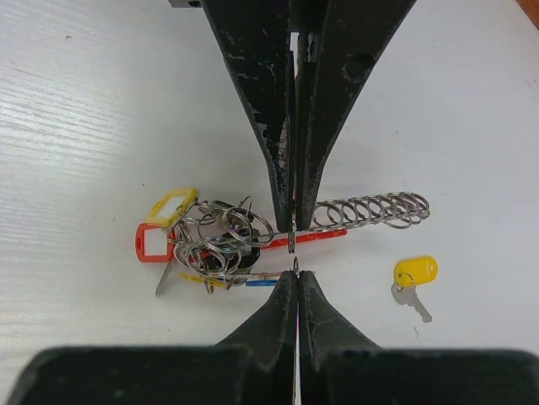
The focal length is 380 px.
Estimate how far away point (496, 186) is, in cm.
37.4
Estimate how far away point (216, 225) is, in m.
0.170
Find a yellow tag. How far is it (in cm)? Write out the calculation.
Position in the image: (416, 272)
Edges: (413, 259), (418, 284)
Span in the image = sqrt((418 - 413)^2 + (284 - 259)^2) = 25 px
True span ≈ 2.1 cm
Depth = focal length * true span / span in the image = 380 * 2.1 / 25 = 31.9 cm
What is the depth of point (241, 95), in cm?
10.6
